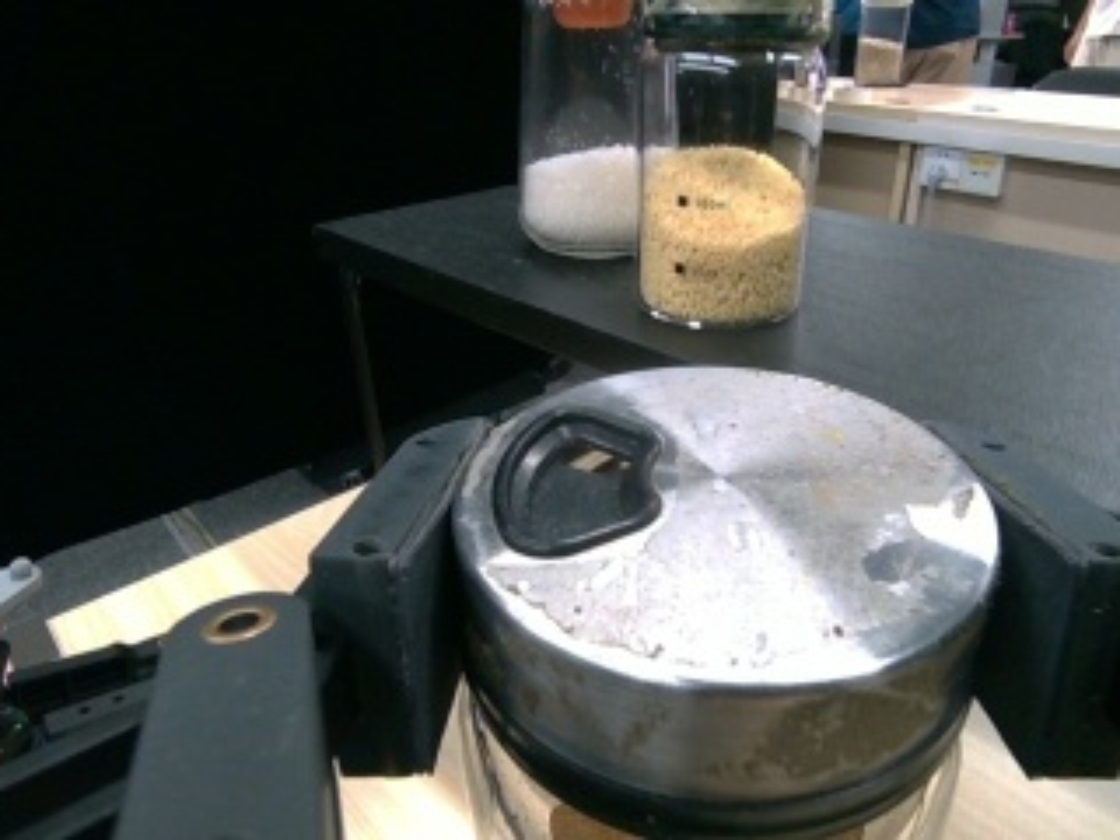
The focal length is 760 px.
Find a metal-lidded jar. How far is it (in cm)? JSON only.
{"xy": [729, 537], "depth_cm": 7.6}
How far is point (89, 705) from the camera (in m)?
0.264
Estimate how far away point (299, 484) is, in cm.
150.2
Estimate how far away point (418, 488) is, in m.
0.082
